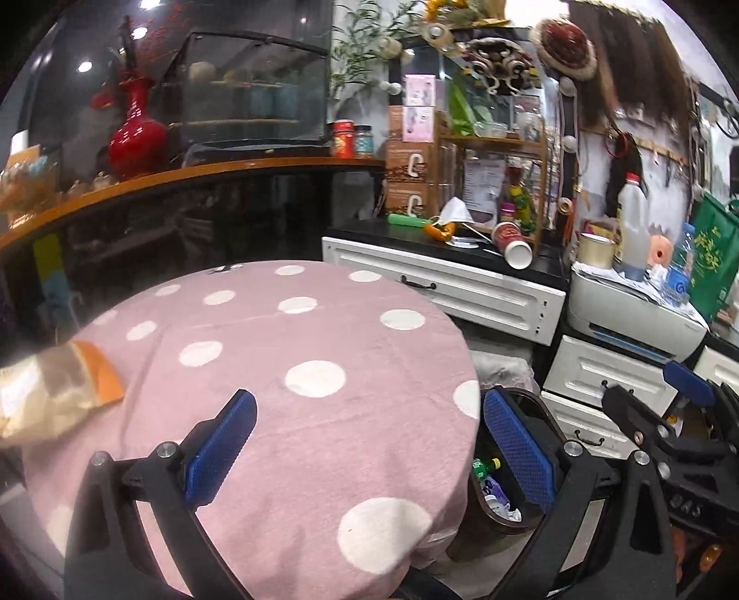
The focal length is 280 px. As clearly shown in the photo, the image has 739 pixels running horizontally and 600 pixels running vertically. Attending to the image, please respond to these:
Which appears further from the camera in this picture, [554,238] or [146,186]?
[554,238]

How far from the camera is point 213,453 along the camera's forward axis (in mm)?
71

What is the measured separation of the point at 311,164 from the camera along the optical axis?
839 mm

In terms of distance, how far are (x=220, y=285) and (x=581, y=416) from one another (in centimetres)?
100.3

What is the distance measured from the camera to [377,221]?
3.528 feet

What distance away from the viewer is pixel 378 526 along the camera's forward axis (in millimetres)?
168

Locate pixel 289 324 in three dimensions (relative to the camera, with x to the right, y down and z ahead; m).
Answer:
(-0.128, 0.023, 0.439)

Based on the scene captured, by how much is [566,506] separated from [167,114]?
47.45 inches

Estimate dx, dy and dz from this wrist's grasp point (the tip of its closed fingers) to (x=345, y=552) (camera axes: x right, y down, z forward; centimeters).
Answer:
(-1.8, 13.9, 1.7)

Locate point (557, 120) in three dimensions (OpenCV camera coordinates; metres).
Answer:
(0.604, -0.611, 0.609)

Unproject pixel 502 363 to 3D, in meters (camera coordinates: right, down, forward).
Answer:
(0.358, 0.145, 0.700)

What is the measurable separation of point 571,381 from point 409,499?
2.159ft

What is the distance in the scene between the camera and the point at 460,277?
0.712 meters

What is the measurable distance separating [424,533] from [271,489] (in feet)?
0.420

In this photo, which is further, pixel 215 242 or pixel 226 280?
pixel 215 242

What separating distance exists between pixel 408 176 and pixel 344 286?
0.629 meters

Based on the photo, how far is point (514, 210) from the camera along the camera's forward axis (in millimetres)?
809

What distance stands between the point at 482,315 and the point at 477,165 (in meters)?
0.494

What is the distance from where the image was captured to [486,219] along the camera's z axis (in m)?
0.803

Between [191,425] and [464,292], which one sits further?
[464,292]

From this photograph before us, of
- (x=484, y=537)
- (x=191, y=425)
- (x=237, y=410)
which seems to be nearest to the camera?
(x=237, y=410)

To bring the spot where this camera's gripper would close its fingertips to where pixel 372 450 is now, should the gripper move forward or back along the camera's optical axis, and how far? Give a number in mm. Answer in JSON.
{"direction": "forward", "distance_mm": 106}

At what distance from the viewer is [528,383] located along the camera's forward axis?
66.4 centimetres

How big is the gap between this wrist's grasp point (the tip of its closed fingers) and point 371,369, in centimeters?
21.8

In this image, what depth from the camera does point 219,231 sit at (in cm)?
156.0

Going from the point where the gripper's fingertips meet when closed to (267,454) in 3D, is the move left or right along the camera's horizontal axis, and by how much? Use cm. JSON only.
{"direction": "left", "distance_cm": 9.5}

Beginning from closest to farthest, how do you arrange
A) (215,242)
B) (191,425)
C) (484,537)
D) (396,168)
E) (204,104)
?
(191,425)
(484,537)
(204,104)
(396,168)
(215,242)
